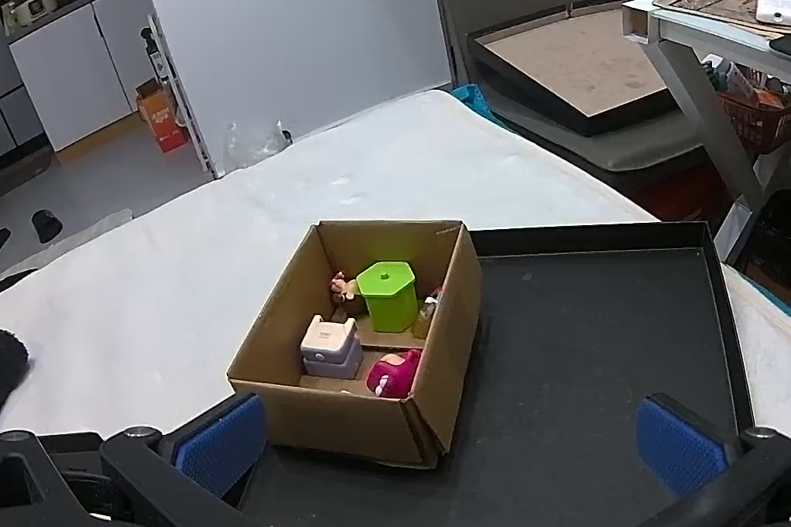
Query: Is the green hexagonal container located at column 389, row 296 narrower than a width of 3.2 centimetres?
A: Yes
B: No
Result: B
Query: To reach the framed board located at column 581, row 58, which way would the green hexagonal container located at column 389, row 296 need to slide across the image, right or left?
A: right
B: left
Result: A
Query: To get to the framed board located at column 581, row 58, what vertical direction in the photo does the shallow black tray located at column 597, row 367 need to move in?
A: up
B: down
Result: A
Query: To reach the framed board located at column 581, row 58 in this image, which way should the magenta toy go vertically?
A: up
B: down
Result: A
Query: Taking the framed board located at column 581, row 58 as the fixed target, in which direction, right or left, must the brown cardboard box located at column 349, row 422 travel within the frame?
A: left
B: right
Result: B
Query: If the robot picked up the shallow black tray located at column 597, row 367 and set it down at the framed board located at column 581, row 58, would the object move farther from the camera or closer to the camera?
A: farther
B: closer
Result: A
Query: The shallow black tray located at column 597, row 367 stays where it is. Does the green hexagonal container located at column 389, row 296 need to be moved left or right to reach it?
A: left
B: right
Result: B
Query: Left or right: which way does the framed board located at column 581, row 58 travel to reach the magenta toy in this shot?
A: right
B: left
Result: B
